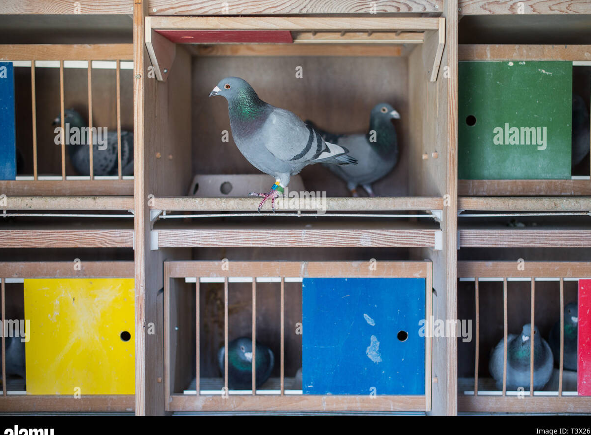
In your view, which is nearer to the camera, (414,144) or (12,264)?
(12,264)

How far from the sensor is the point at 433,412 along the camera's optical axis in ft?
4.32

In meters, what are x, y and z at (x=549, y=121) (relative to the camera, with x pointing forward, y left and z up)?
(1.31, -0.73, 0.28)

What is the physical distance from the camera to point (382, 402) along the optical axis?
4.35ft

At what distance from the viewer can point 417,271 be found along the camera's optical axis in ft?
4.33

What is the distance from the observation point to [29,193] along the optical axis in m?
1.36

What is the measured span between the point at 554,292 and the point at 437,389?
76cm

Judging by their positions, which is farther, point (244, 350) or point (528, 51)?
point (244, 350)

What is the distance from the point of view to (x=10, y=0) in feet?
4.06

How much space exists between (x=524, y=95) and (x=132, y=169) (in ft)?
4.12

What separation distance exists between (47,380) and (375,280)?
99cm

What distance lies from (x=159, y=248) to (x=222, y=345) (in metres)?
0.57

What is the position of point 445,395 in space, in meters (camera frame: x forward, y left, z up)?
(1.24, -0.41, -0.49)

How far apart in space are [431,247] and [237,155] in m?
0.85

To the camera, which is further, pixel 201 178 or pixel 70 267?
pixel 201 178

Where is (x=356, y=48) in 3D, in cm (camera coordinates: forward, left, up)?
(171, -23, 63)

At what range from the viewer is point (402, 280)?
132 centimetres

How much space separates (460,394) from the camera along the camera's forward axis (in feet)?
4.41

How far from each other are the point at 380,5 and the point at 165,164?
0.77 meters

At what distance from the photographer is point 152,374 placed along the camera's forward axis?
1.28 meters

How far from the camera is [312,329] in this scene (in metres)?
1.33
